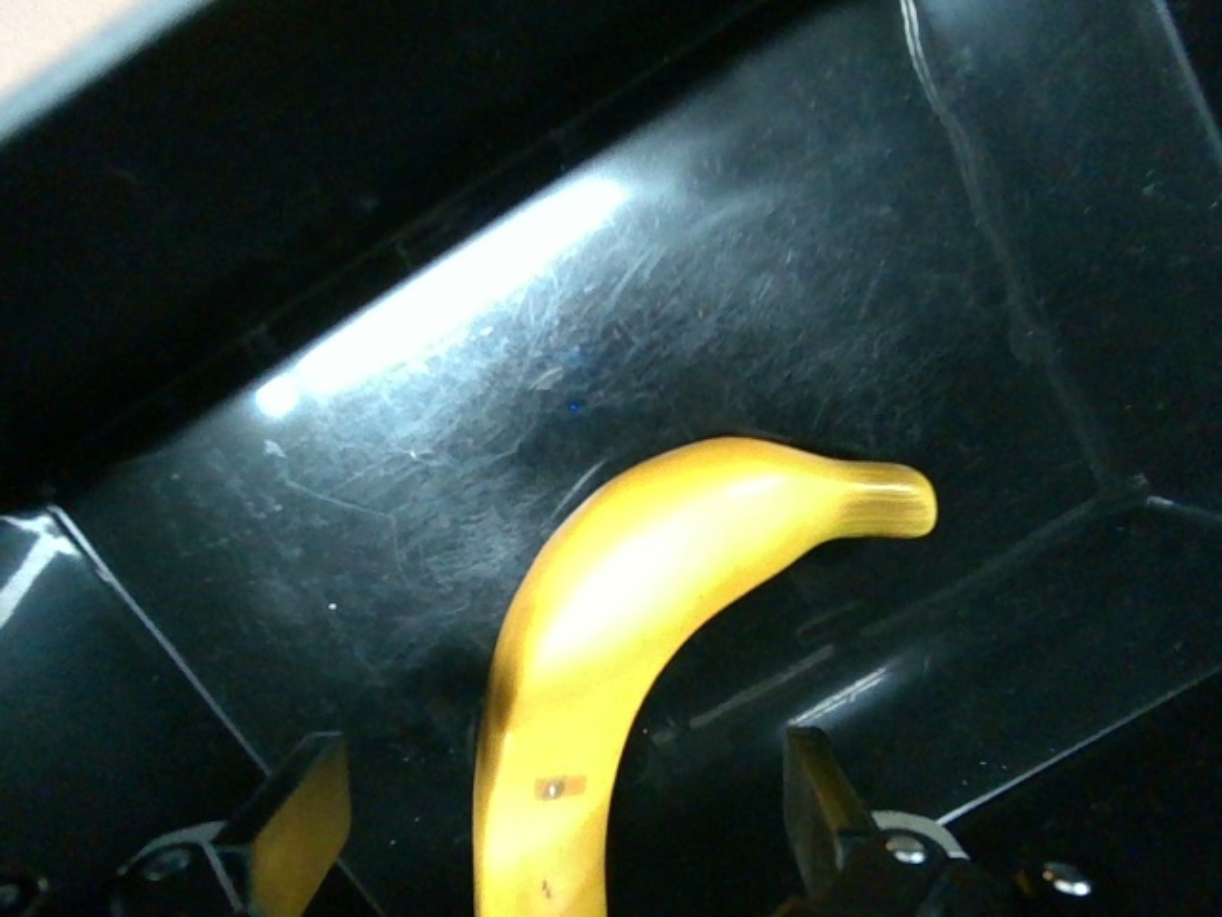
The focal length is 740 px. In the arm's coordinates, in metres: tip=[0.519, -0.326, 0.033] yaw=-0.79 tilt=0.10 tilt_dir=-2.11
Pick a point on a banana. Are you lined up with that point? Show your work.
Banana: pixel (631, 612)
Where the gripper would land: (570, 744)
Gap right in the picture ≈ 0.015 m
Gap up in the picture ≈ 0.030 m
Picture right, in the arm's axes = (cos(yaw), sin(yaw)) = (cos(-0.79), sin(-0.79)) = (0.704, -0.710)
Picture up, in the arm's axes = (-sin(yaw), cos(yaw)) = (0.710, 0.704)
Move = gap right × picture right + gap up × picture up = 0.015 × (0.704, -0.710) + 0.030 × (0.710, 0.704) = (0.032, 0.010) m
Goal = tip + move = (0.519, -0.326) + (0.032, 0.010) = (0.551, -0.316) m
Distance to move = √(0.032² + 0.010²) = 0.034 m
Lined up (within 0.02 m)? 0.034 ≥ 0.02, so no
